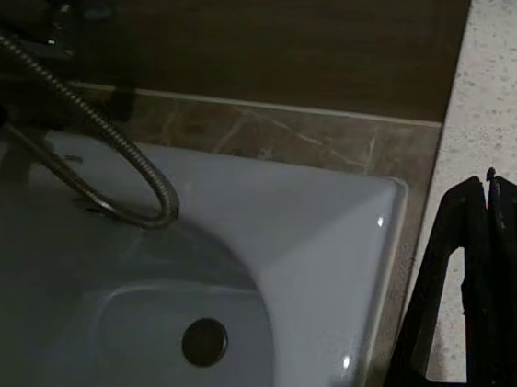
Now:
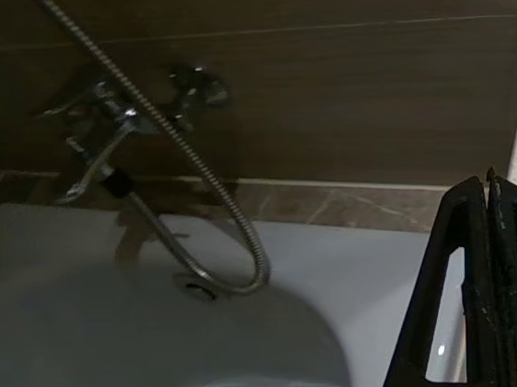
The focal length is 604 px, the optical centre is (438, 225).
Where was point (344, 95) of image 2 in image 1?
[251, 24]
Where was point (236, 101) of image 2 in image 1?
[123, 17]
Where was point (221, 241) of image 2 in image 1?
[121, 168]
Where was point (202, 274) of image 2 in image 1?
[104, 205]
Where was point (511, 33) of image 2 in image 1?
out of view
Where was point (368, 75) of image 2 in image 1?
[278, 9]
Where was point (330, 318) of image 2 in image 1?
[246, 262]
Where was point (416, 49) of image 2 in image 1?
out of view
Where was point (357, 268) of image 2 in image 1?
[273, 208]
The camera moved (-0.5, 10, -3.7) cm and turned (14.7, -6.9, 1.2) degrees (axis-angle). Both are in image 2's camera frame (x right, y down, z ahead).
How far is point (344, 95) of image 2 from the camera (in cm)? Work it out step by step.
Match in image 1: (251, 24)
Lens distortion: small
Corrected for the turn = (251, 24) rotated by (-14.7, 6.9, -1.2) degrees = (333, 192)
Parallax in y = 192 - 95 = 97 px
Pixels from centre = 192 - 225 = -33 px
Depth = (focal length * move down - pixels from centre * move ahead) / parallax = (604 * 10 - (-33) * (-3.7)) / 97 = (6040 - 122.1) / 97 = 5917.9 / 97 = 61.0 cm
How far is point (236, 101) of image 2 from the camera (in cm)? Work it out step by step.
Match in image 1: (123, 17)
Lens distortion: small
Corrected for the turn = (123, 17) rotated by (-14.7, 6.9, -1.2) degrees = (221, 191)
Parallax in y = 191 - 101 = 90 px
Pixels from centre = 191 - 225 = -34 px
Depth = (focal length * move down - pixels from centre * move ahead) / parallax = (604 * 10 - (-34) * (-3.7)) / 90 = (6040 - 125.8) / 90 = 5914.2 / 90 = 65.7 cm
